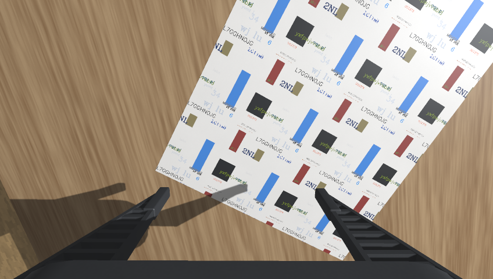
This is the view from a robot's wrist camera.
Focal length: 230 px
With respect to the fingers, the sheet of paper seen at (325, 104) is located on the right.
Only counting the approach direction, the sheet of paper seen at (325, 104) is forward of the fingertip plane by 1.9 in.
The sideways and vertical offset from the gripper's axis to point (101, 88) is 4.7 in to the left and 2.8 in up.
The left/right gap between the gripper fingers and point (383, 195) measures 5.3 in to the right.
